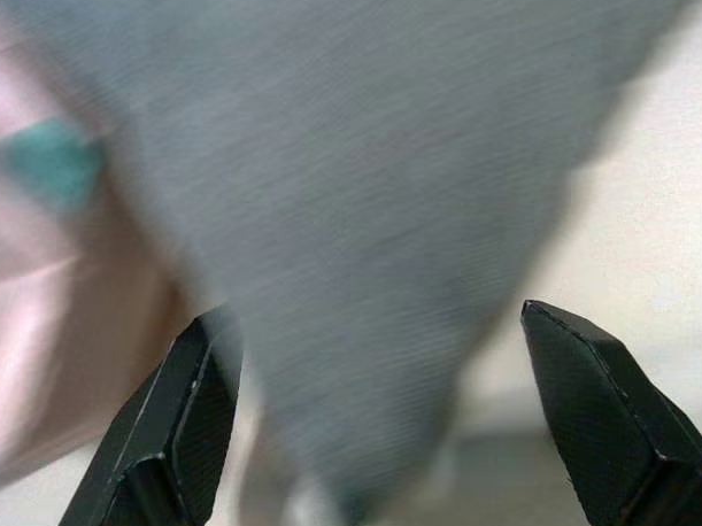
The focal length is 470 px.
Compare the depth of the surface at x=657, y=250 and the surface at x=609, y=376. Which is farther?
surface at x=657, y=250
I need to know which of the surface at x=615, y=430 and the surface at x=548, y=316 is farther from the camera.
surface at x=548, y=316
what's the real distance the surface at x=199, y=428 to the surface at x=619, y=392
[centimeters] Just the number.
7.1
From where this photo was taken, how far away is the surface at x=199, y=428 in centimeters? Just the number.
8.0
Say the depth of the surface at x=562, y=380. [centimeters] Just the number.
9.4
